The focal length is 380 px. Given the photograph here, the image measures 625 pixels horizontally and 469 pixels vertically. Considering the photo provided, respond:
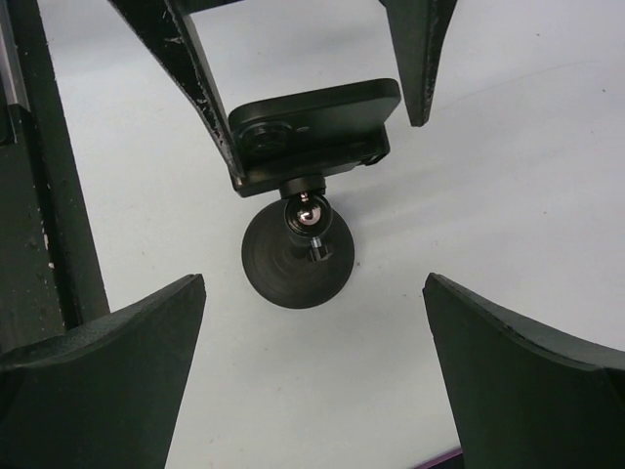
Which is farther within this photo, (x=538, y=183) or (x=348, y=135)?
(x=538, y=183)

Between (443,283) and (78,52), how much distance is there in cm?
46.2

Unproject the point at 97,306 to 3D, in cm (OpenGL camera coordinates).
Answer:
(-21.2, -6.6, -36.4)

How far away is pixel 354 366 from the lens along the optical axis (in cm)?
37.6

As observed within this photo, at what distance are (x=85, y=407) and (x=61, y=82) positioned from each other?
444 millimetres

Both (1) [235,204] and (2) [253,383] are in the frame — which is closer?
(2) [253,383]

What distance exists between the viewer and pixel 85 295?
36.5 centimetres

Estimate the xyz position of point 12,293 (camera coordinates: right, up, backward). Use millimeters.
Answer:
(-288, -53, -356)

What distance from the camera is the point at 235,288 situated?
0.38 meters

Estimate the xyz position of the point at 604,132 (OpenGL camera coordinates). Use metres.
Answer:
(0.335, 0.122, -0.439)

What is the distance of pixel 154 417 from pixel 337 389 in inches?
11.53

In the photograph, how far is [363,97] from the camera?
0.490 ft

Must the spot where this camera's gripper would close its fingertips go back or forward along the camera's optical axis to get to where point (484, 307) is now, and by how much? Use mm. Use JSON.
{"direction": "back", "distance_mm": 45}

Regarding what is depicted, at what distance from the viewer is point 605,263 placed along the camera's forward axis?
413 mm

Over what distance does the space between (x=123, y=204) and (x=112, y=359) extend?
0.34 m

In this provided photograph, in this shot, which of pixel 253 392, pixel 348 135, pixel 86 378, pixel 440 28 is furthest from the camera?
pixel 253 392

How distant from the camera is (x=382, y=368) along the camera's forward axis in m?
0.38

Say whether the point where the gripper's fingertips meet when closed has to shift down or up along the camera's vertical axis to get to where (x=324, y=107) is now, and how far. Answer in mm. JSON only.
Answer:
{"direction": "up", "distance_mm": 67}

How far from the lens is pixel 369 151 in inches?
7.73

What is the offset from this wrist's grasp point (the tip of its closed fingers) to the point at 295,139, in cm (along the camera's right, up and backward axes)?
(-0.8, 6.0, -2.0)

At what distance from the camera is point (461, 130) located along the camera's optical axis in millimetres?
426

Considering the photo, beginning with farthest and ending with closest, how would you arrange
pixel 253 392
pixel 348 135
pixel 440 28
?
pixel 253 392
pixel 348 135
pixel 440 28

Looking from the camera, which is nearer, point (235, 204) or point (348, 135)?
point (348, 135)

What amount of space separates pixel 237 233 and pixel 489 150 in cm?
29.1

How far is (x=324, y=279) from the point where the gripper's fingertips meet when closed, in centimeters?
22.8

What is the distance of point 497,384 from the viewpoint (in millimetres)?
90

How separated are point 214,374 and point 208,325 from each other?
47 millimetres
